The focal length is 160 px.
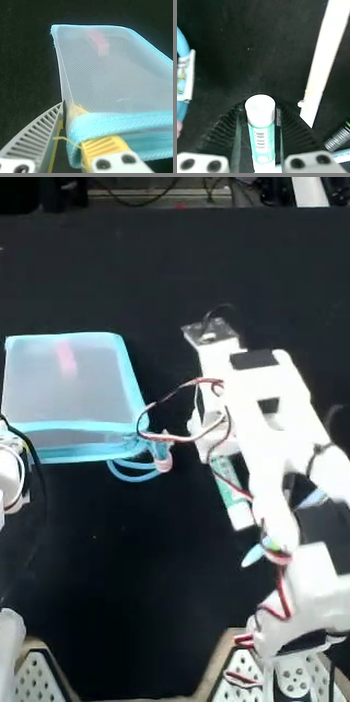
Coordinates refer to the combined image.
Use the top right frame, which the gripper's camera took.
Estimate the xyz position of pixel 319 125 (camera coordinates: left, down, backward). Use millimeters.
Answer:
(-51, 35, -148)

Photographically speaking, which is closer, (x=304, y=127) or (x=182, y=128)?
(x=304, y=127)

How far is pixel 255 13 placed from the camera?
0.350ft

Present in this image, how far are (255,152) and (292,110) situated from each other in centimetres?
5.0

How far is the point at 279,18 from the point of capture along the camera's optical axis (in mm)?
107

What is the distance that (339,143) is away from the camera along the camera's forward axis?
0.489ft

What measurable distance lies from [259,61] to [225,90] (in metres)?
0.039

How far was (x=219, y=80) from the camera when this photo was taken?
133 millimetres

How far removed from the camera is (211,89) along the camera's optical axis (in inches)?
5.42

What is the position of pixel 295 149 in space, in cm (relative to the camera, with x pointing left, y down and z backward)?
(-1.7, 3.3, -8.6)

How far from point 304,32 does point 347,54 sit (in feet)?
0.116

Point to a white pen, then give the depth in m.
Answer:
(325, 61), 0.117 m

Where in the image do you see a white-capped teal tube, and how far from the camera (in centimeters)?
[259, 107], 11.7 centimeters

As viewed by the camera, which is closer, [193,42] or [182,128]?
[193,42]

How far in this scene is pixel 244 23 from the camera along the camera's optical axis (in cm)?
11.0

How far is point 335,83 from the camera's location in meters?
0.126

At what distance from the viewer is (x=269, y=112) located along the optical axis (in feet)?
0.379

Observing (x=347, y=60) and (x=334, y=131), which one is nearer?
(x=347, y=60)
